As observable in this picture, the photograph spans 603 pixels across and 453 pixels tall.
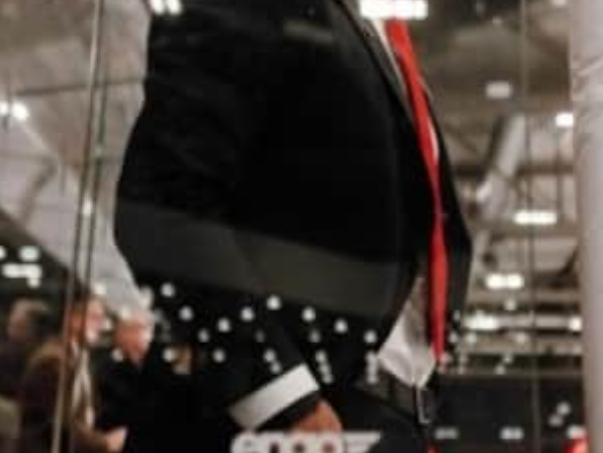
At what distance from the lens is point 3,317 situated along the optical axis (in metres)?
6.74

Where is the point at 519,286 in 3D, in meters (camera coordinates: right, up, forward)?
(0.43, -0.12, 2.16)

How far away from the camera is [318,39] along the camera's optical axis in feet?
5.88

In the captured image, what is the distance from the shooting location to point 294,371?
1630 mm

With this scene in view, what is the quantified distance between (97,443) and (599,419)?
77cm

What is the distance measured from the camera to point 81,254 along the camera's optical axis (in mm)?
1816

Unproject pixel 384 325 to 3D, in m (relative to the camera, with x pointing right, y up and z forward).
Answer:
(0.13, -0.15, 1.71)

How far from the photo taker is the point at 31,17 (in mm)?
3668

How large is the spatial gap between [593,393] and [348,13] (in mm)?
726

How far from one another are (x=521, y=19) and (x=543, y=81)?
0.39ft

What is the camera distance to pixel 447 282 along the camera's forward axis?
1.78 m

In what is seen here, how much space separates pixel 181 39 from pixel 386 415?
0.70 metres

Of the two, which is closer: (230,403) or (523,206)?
(230,403)

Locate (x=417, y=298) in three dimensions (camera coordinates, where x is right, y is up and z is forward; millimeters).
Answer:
(182, -113, 1743)

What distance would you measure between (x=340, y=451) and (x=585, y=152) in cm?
62

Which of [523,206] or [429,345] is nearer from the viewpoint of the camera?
[429,345]

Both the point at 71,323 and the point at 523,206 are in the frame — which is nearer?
the point at 71,323

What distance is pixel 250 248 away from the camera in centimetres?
170

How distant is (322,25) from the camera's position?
1804 mm

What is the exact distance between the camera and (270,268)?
1.70m

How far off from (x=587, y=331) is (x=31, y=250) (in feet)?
14.3
